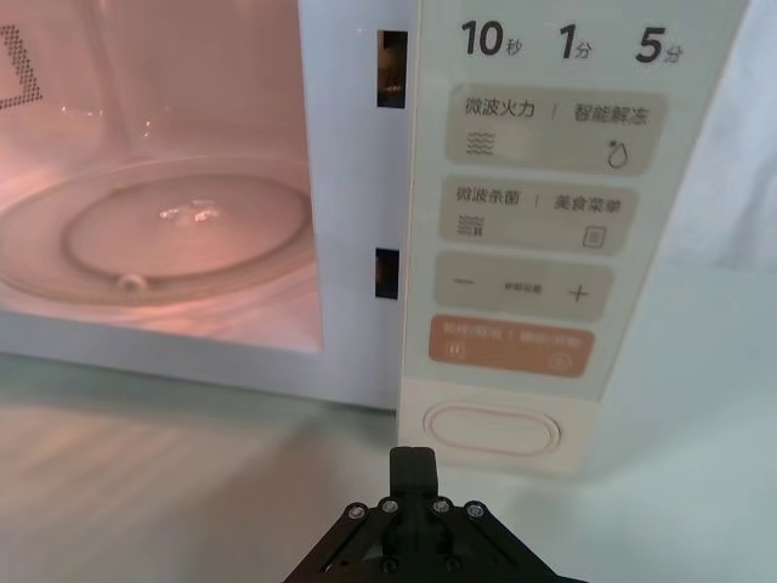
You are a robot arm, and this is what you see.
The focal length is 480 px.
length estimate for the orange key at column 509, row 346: 0.059 meters.
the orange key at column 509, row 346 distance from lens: 0.179 meters.
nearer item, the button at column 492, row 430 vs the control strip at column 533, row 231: The control strip.
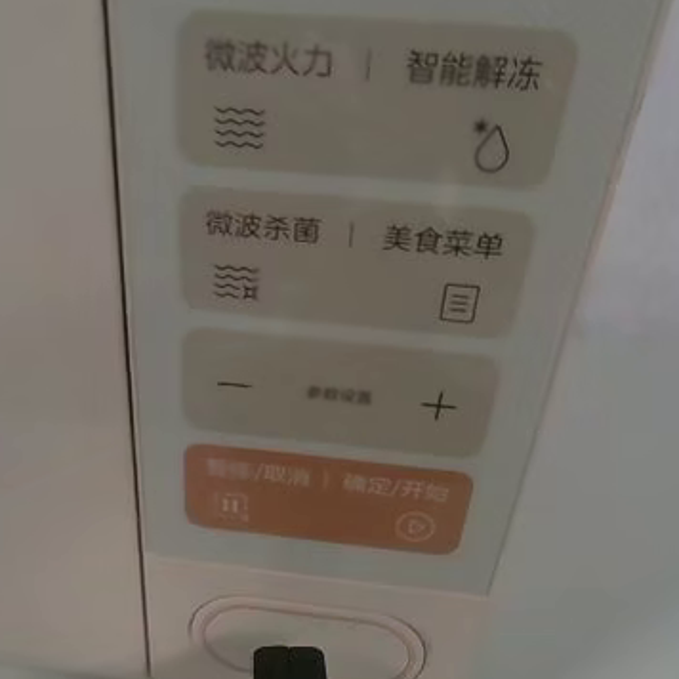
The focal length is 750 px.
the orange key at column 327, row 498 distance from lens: 0.158 meters.
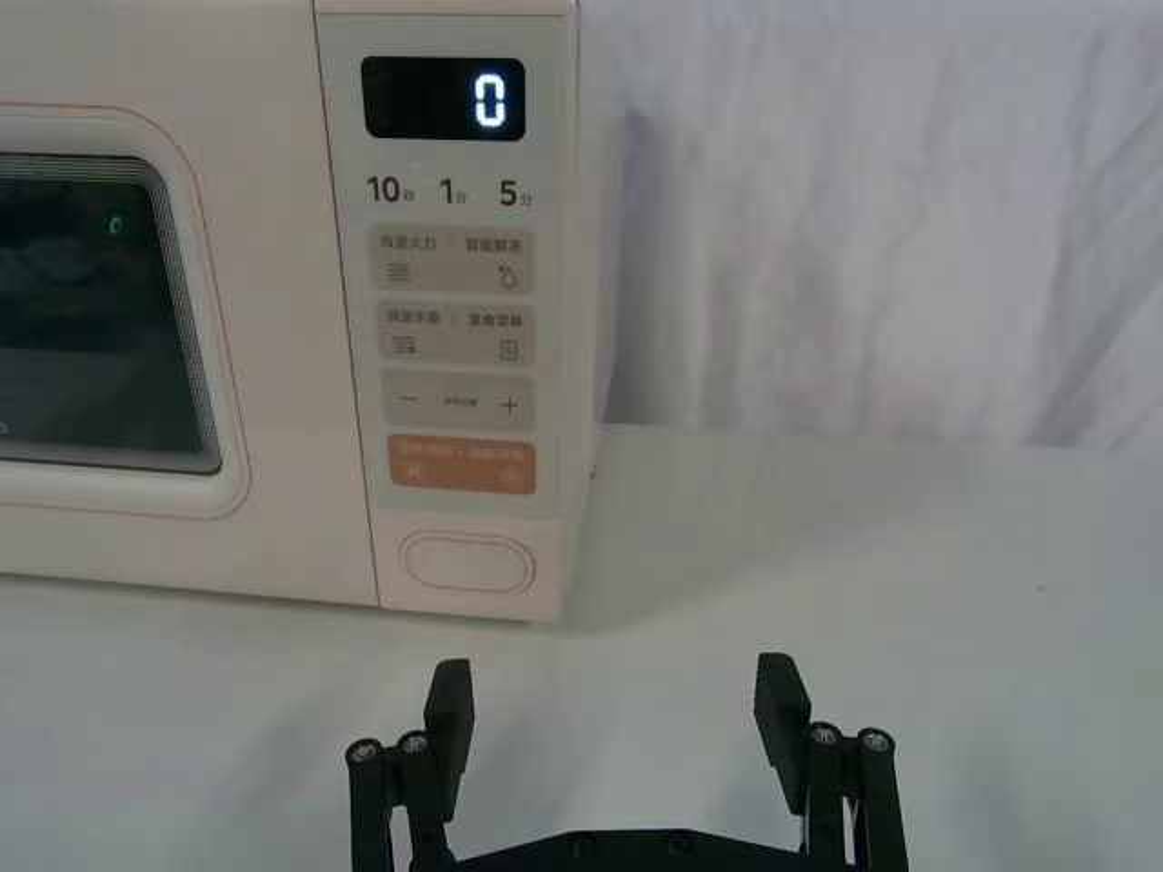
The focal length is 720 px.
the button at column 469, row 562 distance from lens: 0.300 meters.
